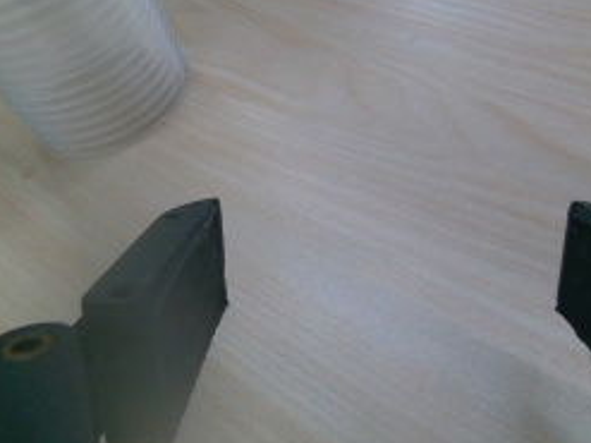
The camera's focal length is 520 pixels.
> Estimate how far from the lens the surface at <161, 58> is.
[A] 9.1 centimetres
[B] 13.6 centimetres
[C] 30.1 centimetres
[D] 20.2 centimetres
D
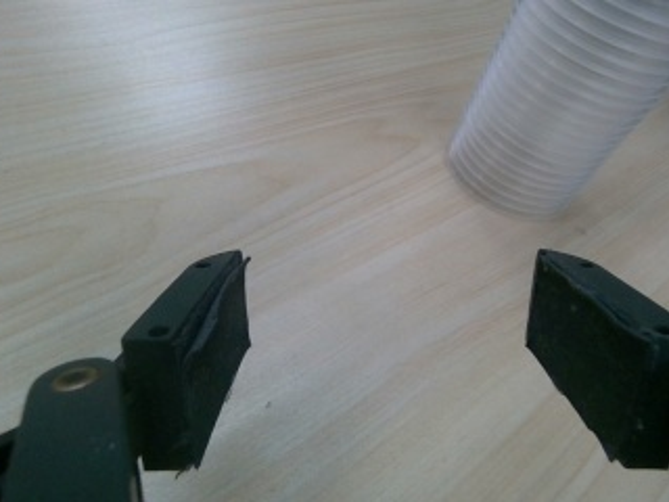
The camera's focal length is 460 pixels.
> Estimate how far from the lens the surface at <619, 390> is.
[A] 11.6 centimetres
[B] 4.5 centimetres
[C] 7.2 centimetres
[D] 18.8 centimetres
C
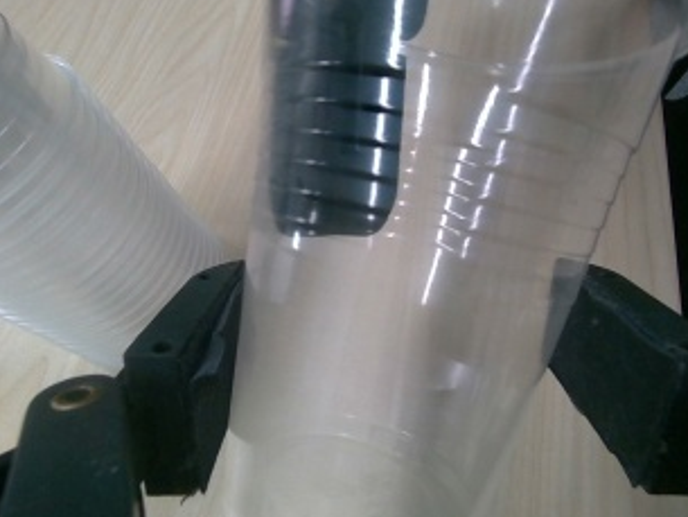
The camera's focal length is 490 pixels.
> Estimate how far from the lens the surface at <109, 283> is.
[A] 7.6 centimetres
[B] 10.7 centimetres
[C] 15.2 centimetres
C
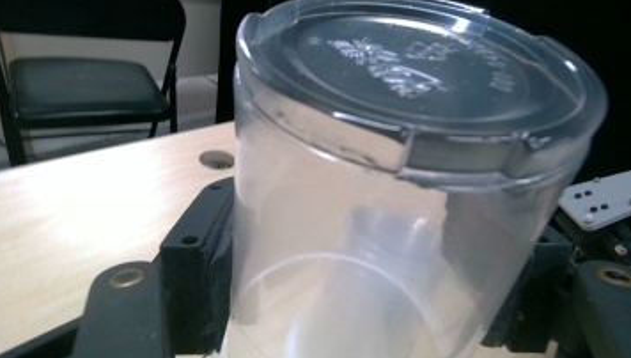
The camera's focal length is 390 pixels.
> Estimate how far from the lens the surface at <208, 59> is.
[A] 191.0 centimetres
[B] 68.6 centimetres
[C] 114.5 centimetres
A
